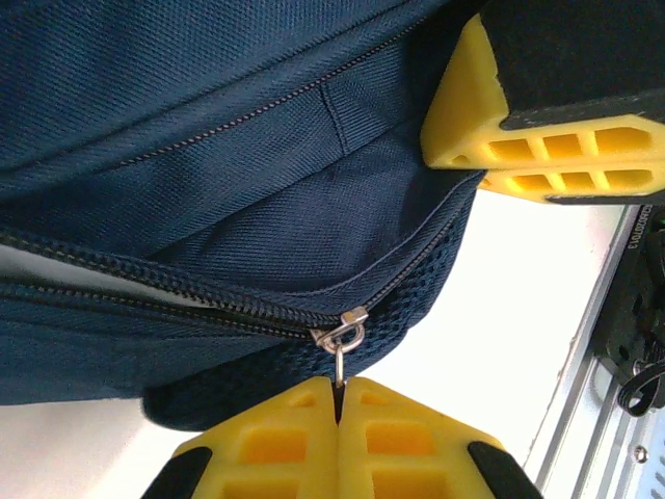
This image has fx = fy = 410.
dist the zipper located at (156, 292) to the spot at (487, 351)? It's about 17.6 cm.
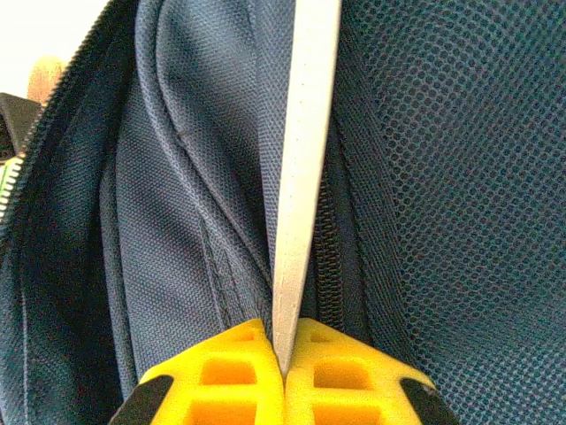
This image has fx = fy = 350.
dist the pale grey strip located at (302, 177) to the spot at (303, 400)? It's about 3.9 cm.
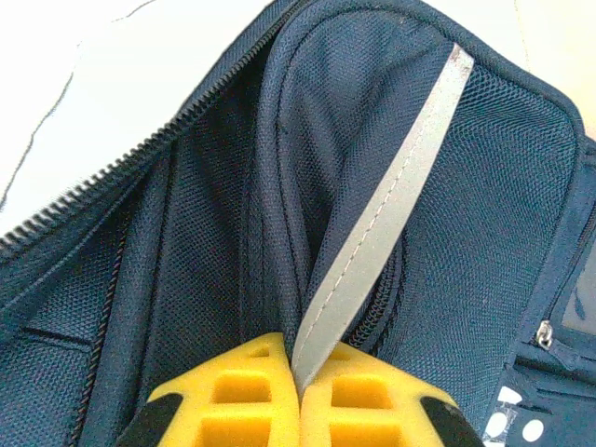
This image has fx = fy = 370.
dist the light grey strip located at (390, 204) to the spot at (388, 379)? It's about 3.4 cm.
